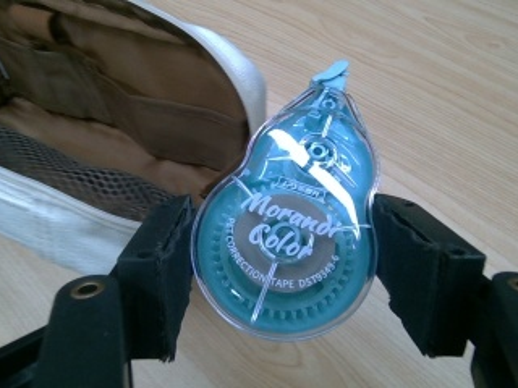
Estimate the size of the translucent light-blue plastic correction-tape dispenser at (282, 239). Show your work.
True size ≈ 5.8 cm
Edge pixels: (281, 340), (285, 107)
Size in pixels = √((285 - 281)² + (340 - 107)²) = 233 px
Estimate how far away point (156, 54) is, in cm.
16.9
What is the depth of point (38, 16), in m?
0.184
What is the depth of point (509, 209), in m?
0.222
